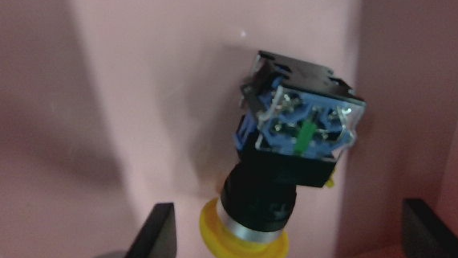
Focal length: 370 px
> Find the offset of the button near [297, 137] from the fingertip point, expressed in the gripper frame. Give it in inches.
right 0.1 in, up 1.6 in, back 1.3 in
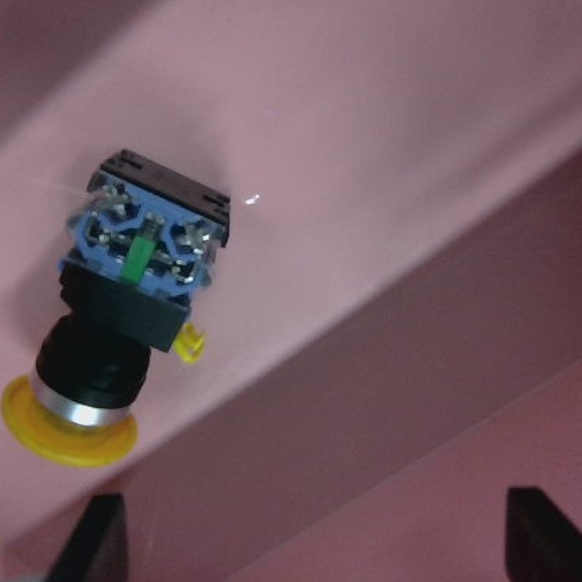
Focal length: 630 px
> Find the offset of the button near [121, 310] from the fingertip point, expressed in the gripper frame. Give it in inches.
left 1.8 in, up 2.0 in, back 0.1 in
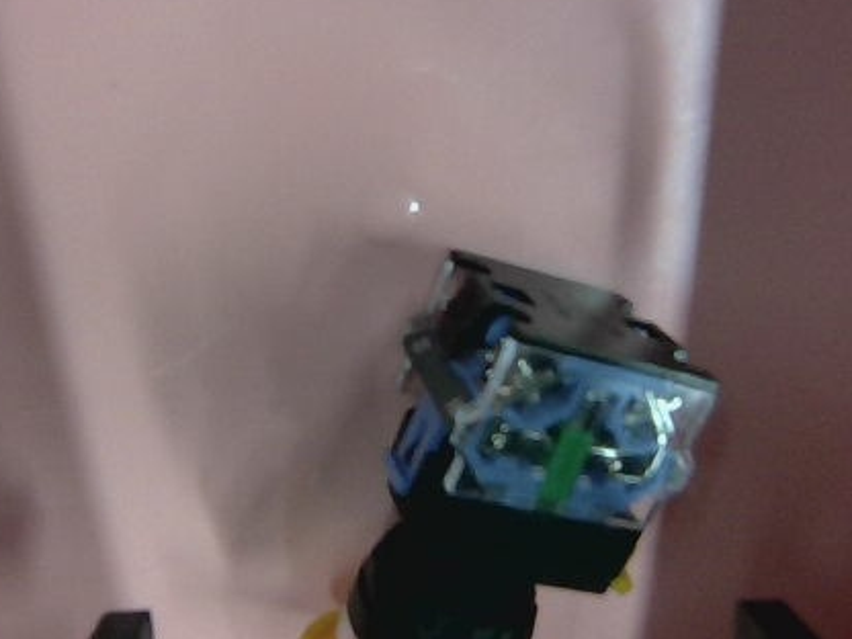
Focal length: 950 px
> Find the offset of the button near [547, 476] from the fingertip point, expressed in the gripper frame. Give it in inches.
right 0.5 in, up 1.4 in, back 1.1 in
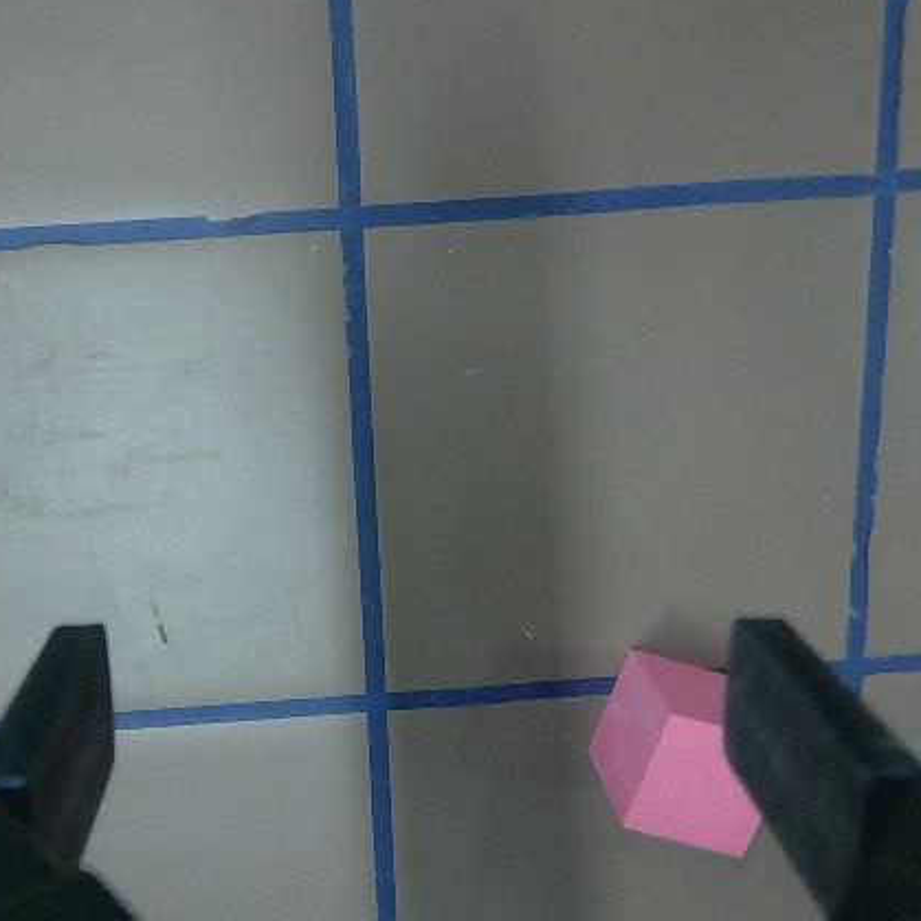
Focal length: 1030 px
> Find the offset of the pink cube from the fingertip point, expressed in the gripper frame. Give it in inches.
right 5.1 in, down 7.0 in, forward 10.5 in
